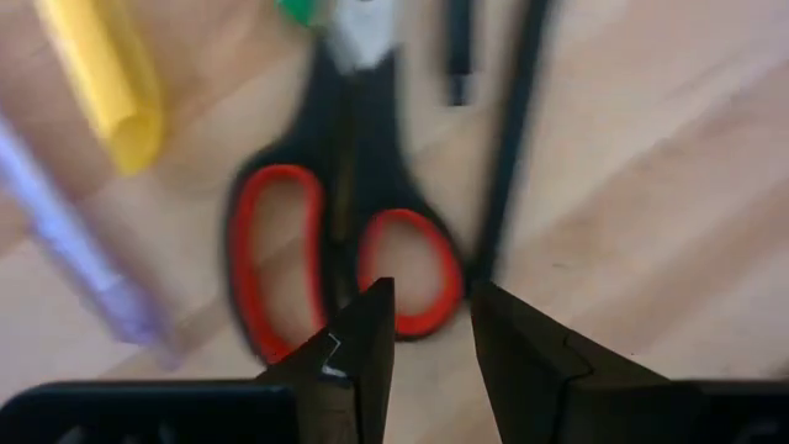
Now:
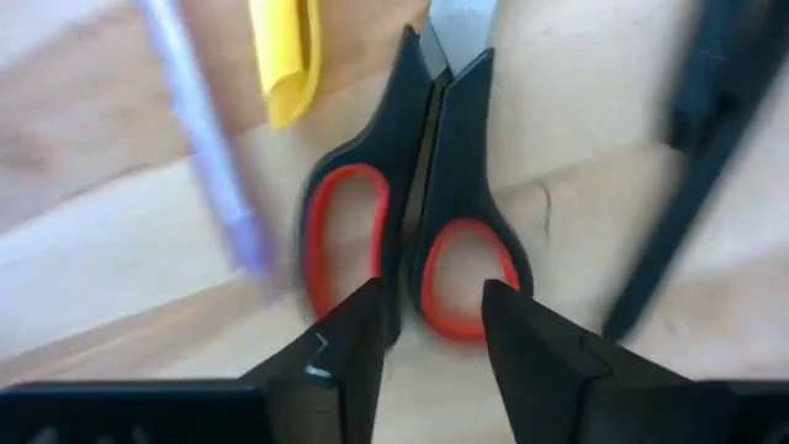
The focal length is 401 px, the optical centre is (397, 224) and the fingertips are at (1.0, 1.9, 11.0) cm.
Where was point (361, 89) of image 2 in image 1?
[211, 119]
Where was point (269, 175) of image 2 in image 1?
[133, 229]
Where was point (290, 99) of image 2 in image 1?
[137, 139]
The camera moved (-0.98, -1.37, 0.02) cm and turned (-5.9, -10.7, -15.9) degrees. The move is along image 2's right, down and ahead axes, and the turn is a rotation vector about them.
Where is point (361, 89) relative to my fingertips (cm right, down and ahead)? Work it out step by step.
In image 1: (211, 119)
Lens distortion: small
Corrected for the turn = (211, 119) rotated by (5.9, 10.7, 15.9) degrees = (329, 45)
Disparity in y = 45 - 89 = -44 px
Pixels from centre = 45 - 224 = -179 px
Depth = (focal length * move down - pixels from centre * move ahead) / disparity = (401 * (-1.37) - (-179) * 0.02) / (-44) = (-549.37 - (-3.58)) / (-44) = -545.79 / (-44) = 12.4 cm
Right of the camera = (x - centre x) * depth / focal length = (361 - 397) * 12.4 / 401 = -1.1 cm
Down from the camera = (y - centre y) * depth / focal length = (89 - 224) * 12.4 / 401 = -4.2 cm
From the fingertips = (right, down, depth) - fingertips = (-1.1, -4.2, 12.4) - (1.0, 1.9, 11.0) = (-2.1, -6.1, 1.4) cm
Would closing now pinch that exact spot? no
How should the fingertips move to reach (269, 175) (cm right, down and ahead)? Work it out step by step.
In image 1: (133, 229)
Lens distortion: small
Corrected for the turn = (133, 229) rotated by (5.9, 10.7, 15.9) degrees = (240, 133)
Disparity in y = 133 - 175 = -42 px
Pixels from centre = 133 - 224 = -91 px
Depth = (focal length * move down - pixels from centre * move ahead) / disparity = (401 * (-1.37) - (-91) * 0.02) / (-42) = (-549.37 - (-1.82)) / (-42) = -547.55 / (-42) = 13.0 cm
Right of the camera = (x - centre x) * depth / focal length = (269 - 397) * 13.0 / 401 = -4.1 cm
Down from the camera = (y - centre y) * depth / focal length = (175 - 224) * 13.0 / 401 = -1.6 cm
From the fingertips = (right, down, depth) - fingertips = (-4.1, -1.6, 13.0) - (1.0, 1.9, 11.0) = (-5.1, -3.5, 2.0) cm
Would closing now pinch that exact spot? no
